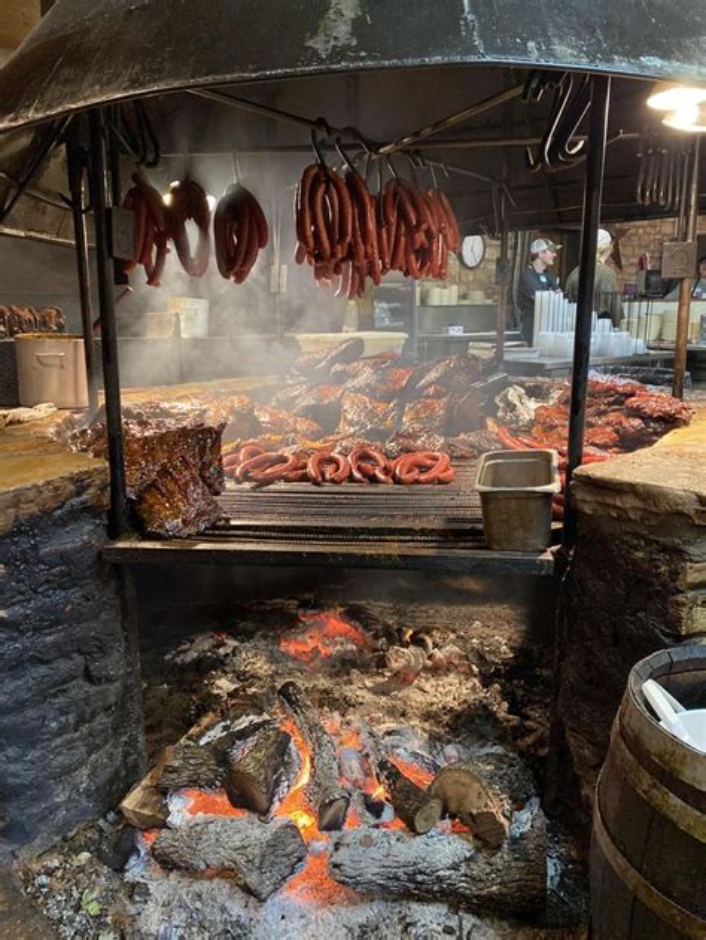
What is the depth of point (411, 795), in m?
3.123
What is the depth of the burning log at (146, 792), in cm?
325.2
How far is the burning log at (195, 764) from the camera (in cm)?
332.0
